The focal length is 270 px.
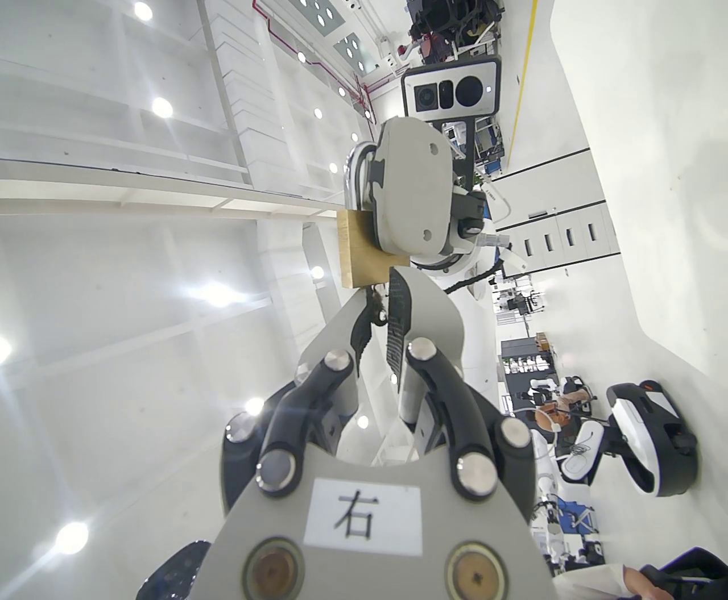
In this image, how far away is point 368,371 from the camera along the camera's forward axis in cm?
496.6

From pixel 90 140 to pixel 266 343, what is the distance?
260.7 centimetres

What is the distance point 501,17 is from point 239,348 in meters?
5.40

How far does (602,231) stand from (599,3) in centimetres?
192.5

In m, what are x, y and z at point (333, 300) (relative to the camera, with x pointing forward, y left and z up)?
(4.458, 0.603, -0.250)

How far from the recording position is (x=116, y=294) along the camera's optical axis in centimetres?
219.9

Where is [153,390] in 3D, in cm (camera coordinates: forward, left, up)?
(228.1, 195.7, -94.9)

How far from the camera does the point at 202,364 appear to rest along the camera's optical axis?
2676 mm

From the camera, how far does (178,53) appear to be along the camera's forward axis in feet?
9.95

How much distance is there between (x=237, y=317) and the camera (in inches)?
121.10

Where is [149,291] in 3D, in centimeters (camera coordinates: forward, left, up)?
(242.0, 207.9, -6.8)

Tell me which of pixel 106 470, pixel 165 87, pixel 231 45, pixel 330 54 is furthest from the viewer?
pixel 330 54

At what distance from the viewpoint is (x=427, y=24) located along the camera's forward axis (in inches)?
140.87

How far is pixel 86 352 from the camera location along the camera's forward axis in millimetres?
1954

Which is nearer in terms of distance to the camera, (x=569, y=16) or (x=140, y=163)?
(x=569, y=16)

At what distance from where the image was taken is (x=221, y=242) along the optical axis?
3103 millimetres

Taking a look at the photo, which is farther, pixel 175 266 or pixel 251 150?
pixel 251 150

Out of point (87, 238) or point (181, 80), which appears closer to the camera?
point (87, 238)

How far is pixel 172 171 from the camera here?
108.98 inches

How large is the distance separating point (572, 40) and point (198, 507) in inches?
146.50

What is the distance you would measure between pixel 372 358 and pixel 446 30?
208.56 inches

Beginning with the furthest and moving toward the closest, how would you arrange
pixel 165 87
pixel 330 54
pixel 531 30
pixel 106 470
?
pixel 330 54, pixel 165 87, pixel 531 30, pixel 106 470

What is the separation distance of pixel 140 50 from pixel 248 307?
309.8 cm
